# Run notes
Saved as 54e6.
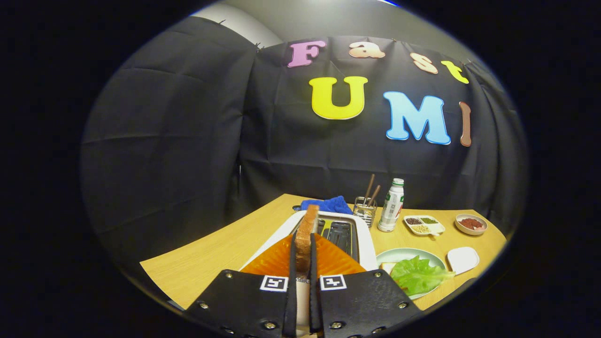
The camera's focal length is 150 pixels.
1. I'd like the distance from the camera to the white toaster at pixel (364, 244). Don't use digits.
Fifteen centimetres
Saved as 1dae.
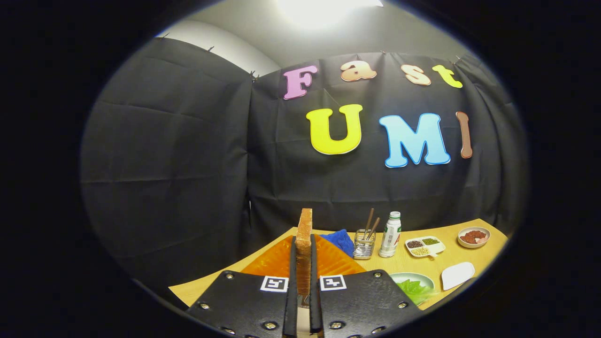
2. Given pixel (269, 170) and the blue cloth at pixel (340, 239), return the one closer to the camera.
The blue cloth at pixel (340, 239)
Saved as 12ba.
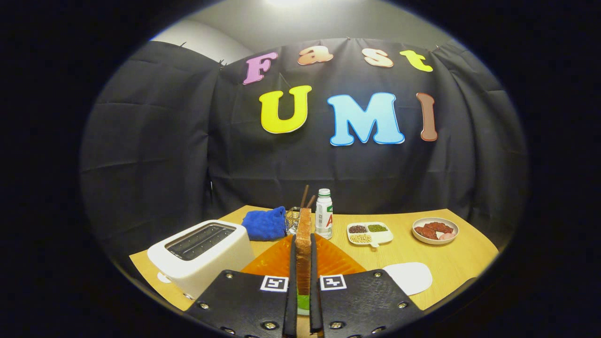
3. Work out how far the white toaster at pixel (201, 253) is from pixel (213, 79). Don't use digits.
One hundred twenty-seven centimetres
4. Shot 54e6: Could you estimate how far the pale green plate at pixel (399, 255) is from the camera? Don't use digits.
Twenty-seven centimetres
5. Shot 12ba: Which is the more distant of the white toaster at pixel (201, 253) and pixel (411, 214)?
Pixel (411, 214)
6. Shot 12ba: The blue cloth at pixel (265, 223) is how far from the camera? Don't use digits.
Forty-eight centimetres
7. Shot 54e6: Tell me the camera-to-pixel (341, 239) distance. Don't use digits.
Eighteen centimetres
